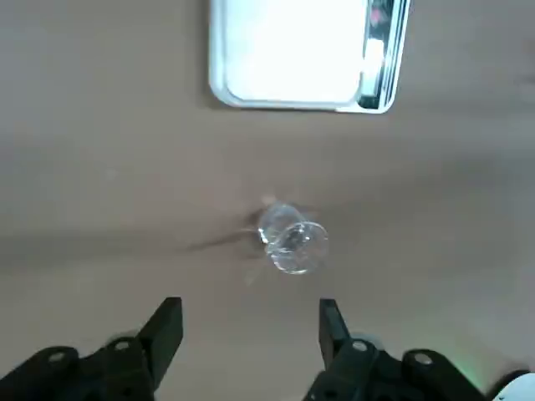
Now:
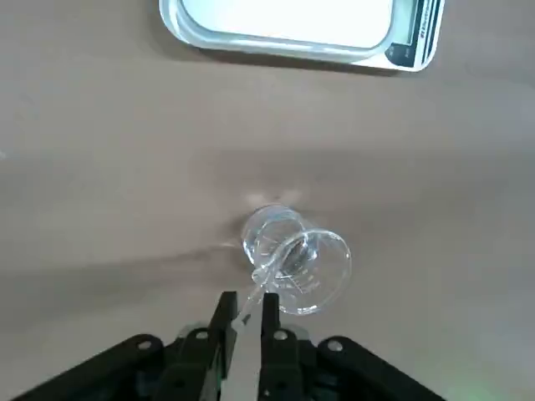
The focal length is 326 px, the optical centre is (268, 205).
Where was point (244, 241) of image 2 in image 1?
[259, 227]
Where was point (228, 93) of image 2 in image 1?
[251, 130]
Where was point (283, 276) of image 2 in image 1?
[285, 251]
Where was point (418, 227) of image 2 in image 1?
[385, 220]
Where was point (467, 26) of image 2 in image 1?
[421, 77]
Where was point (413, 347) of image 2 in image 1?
[383, 309]
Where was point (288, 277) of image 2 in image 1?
[289, 252]
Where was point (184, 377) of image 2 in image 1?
on the gripper
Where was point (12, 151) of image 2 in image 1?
[118, 169]
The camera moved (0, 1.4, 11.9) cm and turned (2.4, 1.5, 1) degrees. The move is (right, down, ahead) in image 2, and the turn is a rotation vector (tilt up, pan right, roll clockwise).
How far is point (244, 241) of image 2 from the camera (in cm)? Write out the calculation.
Same point in image 1: (259, 227)
Lens distortion: small
Without the rotation = (259, 227) rotated by (-2.4, -1.5, -1) degrees = (251, 241)
Disparity in x = 251 - 244 = 7 px, too small to triangulate
Depth by eye ≈ 25.5 cm
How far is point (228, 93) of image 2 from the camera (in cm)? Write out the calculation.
Same point in image 1: (251, 130)
Lens distortion: small
Without the rotation = (251, 130) rotated by (-2.4, -1.5, -1) degrees = (241, 145)
Disparity in y = 145 - 93 = 52 px
Pixels from centre = 145 - 205 = -60 px
Depth = (focal length · move down - pixels from centre · move ahead) / disparity = (326 · 1.4 - (-60) · 11.9) / 52 = (456.4 - (-714)) / 52 = 1170.4 / 52 = 22.5 cm
